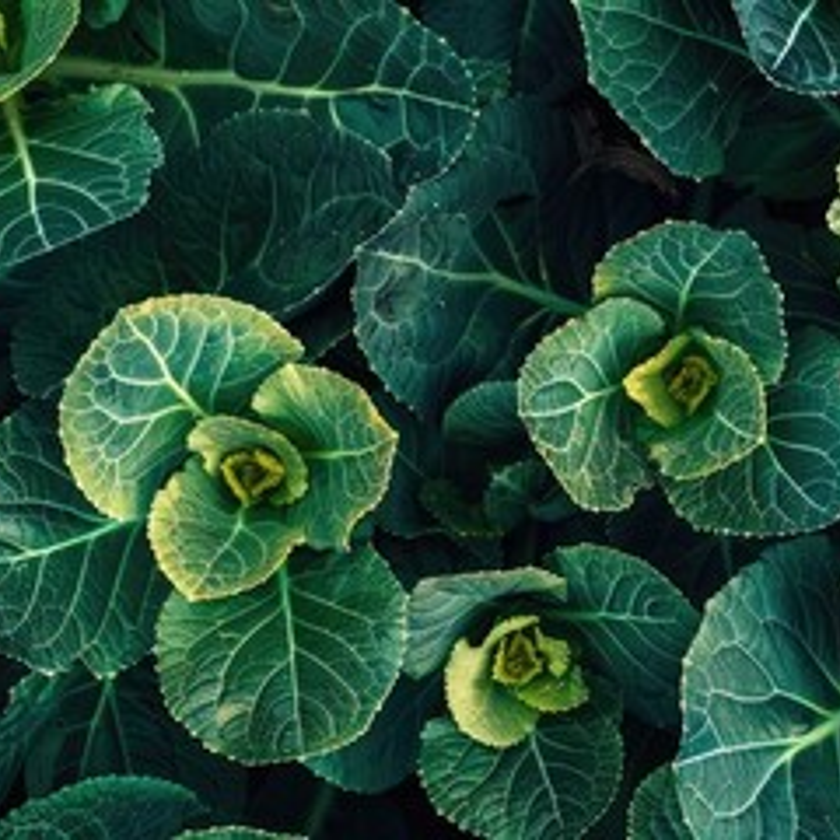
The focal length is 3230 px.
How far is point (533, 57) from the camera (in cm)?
208.8
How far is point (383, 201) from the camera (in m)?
1.928
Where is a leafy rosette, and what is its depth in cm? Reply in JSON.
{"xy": [197, 516], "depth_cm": 193.0}
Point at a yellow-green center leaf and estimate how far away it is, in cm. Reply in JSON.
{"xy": [162, 390], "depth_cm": 190.5}
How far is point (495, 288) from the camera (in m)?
2.013
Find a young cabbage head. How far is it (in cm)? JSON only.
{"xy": [512, 680], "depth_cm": 196.7}
